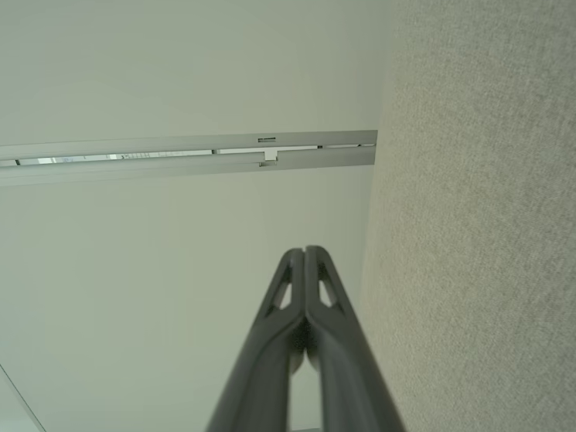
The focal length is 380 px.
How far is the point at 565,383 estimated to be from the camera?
161 millimetres

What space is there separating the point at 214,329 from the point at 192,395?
27.8 cm

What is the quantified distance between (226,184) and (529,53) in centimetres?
66.3

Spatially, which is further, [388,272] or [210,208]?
[210,208]

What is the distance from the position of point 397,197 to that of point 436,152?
0.090 m

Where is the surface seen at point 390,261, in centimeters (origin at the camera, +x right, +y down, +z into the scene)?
(10.1, 4.5, 37.3)

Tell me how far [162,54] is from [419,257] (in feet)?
1.896

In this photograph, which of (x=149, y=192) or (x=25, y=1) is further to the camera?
(x=149, y=192)

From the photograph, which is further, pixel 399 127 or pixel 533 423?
pixel 399 127

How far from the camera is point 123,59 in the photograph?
0.665 metres

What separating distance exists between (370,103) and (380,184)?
377 millimetres

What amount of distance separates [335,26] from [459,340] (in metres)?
0.588

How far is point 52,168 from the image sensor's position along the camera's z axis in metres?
0.734

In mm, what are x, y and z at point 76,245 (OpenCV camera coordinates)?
(-458, 64, 824)

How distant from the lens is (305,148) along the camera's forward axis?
0.776m

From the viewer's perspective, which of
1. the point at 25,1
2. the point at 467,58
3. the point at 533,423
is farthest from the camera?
the point at 25,1

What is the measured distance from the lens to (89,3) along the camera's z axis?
619 mm

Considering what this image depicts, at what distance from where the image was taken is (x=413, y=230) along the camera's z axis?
31.6 centimetres

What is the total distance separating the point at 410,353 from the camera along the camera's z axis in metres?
0.327

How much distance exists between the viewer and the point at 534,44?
0.174 m

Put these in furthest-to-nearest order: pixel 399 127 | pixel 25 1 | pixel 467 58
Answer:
pixel 25 1, pixel 399 127, pixel 467 58

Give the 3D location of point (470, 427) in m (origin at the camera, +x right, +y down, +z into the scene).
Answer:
(0.116, 0.135, 0.235)

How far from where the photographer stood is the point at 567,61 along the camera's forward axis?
0.156 meters
